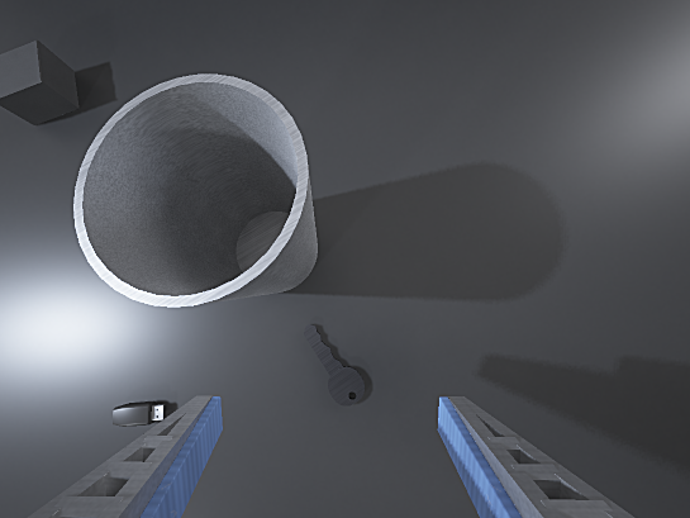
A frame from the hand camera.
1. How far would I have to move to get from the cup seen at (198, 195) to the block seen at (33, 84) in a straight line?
16.3 cm
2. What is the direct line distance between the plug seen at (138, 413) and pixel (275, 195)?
14.1 cm
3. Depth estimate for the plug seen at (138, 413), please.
16.2 cm
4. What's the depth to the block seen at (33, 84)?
18.3 cm
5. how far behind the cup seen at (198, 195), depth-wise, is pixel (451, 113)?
5.4 cm
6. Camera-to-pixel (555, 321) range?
16.8 cm
